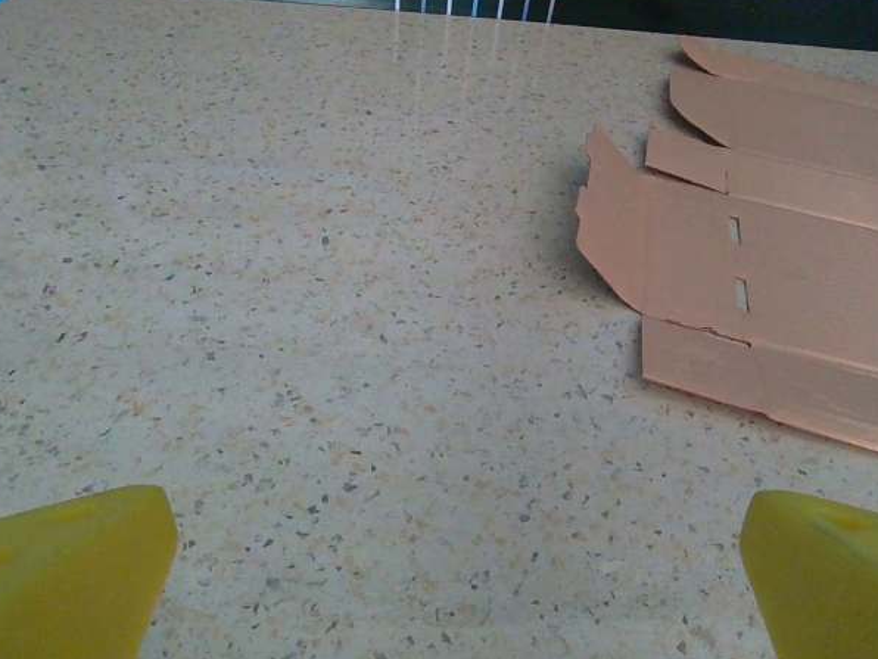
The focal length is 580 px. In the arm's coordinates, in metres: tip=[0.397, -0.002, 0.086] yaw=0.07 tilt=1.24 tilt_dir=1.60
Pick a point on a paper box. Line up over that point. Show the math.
Paper box: pixel (802, 266)
Where the gripper would land: (422, 640)
Gap right in the picture ≈ 0.168 m
Gap up in the picture ≈ 0.158 m
Picture right, in the arm's axes = (cos(yaw), sin(yaw)) = (cos(0.07), sin(0.07)) = (0.998, 0.070)
Picture up, in the arm's axes = (-sin(yaw), cos(yaw)) = (-0.070, 0.998)
Move = gap right × picture right + gap up × picture up = 0.168 × (0.998, 0.070) + 0.158 × (-0.070, 0.998) = (0.157, 0.169) m
New position = tip + move = (0.397, -0.002) + (0.157, 0.169) = (0.554, 0.167) m
Distance to move = √(0.157² + 0.169²) = 0.231 m
Already lined up (within 0.02 m)? 0.231 ≥ 0.02, so no
